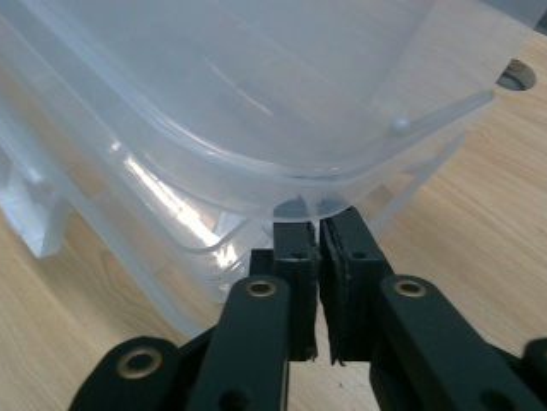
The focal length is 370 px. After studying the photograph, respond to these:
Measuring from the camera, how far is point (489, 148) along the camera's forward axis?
12.40 inches

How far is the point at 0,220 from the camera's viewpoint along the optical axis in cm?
27.8

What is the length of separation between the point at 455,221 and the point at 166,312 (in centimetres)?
21.8

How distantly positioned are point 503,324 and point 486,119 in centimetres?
18.6

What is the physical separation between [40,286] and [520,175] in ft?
1.222

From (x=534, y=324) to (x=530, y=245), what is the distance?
2.34 inches

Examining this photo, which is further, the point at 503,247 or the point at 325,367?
the point at 503,247

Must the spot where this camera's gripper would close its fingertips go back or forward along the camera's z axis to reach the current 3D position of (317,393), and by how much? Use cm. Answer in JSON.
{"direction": "forward", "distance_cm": 10.8}

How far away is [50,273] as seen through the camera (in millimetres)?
257

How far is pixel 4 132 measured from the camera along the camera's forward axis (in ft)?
0.670

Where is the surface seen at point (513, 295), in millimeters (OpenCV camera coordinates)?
(165, 62, 250)

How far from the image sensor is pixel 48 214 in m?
0.213

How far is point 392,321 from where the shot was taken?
6.7 centimetres

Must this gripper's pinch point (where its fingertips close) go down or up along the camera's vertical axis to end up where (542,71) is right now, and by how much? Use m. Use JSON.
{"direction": "up", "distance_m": 0.141}

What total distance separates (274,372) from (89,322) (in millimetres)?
227

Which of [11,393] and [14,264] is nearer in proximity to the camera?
[11,393]

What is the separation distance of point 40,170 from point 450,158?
0.295m

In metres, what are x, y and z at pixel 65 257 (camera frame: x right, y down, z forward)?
(-0.146, 0.037, 0.263)

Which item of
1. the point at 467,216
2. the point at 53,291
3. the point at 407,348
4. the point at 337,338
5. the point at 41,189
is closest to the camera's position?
the point at 407,348

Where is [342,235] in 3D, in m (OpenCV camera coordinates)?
(0.017, 0.007, 0.091)

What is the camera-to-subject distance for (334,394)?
21.9 cm

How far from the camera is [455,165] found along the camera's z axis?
1.003ft

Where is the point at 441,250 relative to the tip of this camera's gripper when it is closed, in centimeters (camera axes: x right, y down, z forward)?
(11.1, 2.6, 15.4)

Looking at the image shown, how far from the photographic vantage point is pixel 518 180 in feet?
0.978

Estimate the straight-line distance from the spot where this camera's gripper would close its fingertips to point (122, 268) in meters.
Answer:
0.191

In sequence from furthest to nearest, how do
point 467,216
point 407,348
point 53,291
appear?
point 467,216 > point 53,291 > point 407,348

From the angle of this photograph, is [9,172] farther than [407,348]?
Yes
